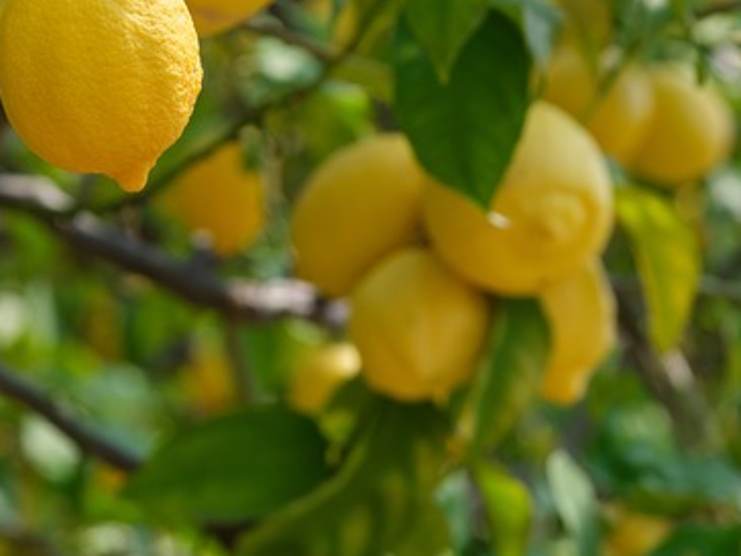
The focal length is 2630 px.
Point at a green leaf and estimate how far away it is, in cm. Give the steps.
Location: (233, 467)
Edges: (125, 495), (324, 445)
Size in the image = √((324 − 125)² + (495 − 445)²) = 205 px
Actual size ≈ 8.4 cm
Distance from the camera = focal length × actual size / size in the image = 2630 × 8.4 / 205 = 107.8 cm
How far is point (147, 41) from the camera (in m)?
0.669
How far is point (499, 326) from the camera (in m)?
0.991
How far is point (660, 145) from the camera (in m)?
1.225
